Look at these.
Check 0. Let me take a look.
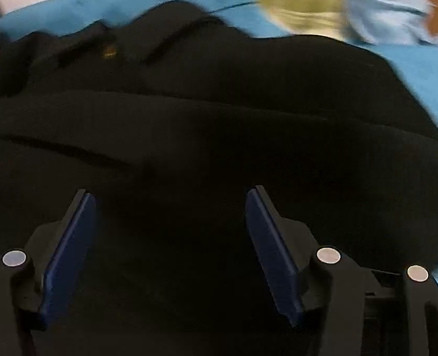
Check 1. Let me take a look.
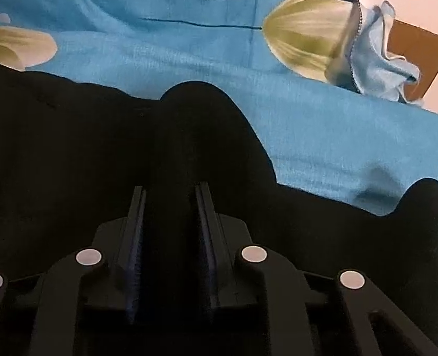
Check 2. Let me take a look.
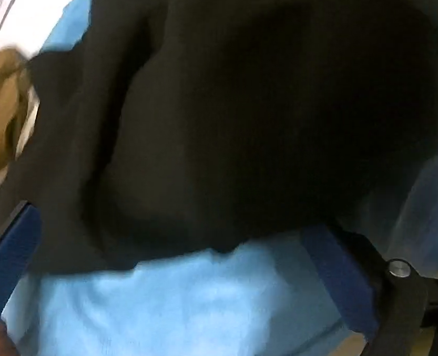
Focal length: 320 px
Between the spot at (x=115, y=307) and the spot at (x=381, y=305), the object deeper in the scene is the spot at (x=115, y=307).
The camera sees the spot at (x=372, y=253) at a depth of 3.4 inches.
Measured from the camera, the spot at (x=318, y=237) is 4.1 inches away.
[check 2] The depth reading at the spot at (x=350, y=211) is 4.6 inches.
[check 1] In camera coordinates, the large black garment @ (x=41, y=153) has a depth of 5.8 inches.
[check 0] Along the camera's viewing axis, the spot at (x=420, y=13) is 7.6 inches out.
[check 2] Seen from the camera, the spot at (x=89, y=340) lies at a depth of 8.4 inches.
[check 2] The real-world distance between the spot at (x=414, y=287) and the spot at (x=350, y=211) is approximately 1.9 inches.
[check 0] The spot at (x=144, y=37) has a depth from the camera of 8.7 inches.
